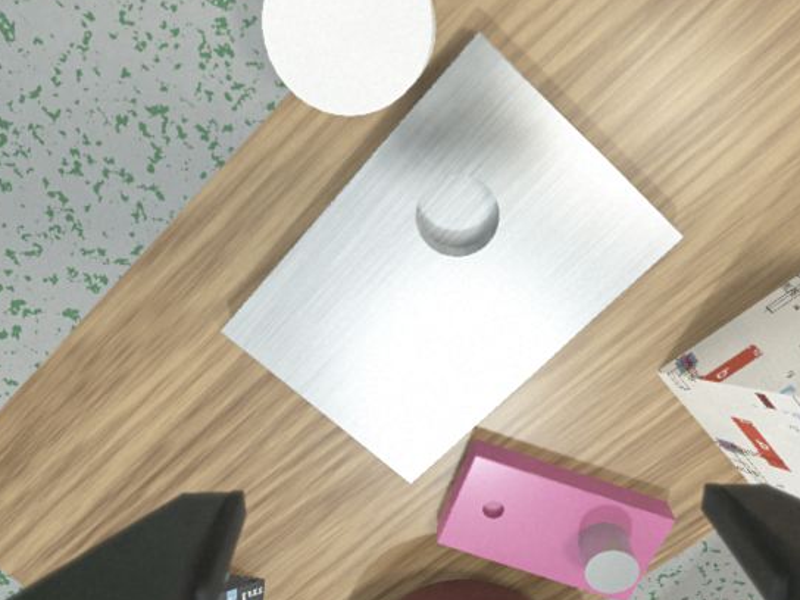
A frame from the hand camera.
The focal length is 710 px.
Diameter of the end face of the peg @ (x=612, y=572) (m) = 0.02
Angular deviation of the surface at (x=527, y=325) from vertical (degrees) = 90
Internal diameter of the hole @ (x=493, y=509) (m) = 0.01
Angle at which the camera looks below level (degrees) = 70
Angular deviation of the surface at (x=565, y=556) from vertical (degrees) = 90
